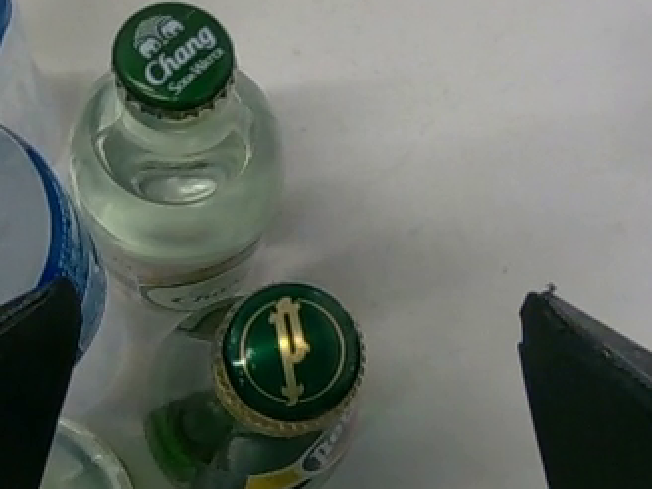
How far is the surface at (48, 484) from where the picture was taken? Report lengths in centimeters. 18.4 cm
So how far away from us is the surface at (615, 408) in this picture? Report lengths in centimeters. 10.1 cm
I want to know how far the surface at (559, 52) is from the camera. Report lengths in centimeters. 38.9 cm
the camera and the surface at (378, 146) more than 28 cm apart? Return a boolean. true
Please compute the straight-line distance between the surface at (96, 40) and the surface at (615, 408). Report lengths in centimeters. 30.9 cm
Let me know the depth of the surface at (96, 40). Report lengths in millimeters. 351 mm
